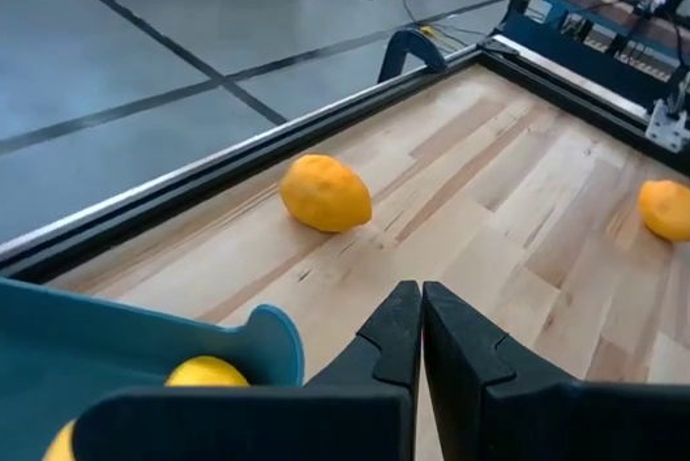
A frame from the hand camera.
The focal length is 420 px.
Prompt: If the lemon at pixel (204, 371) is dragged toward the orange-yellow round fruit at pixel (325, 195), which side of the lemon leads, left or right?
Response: right

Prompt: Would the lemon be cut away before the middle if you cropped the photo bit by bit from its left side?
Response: yes

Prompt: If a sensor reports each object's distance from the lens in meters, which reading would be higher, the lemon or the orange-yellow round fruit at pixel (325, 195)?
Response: the orange-yellow round fruit

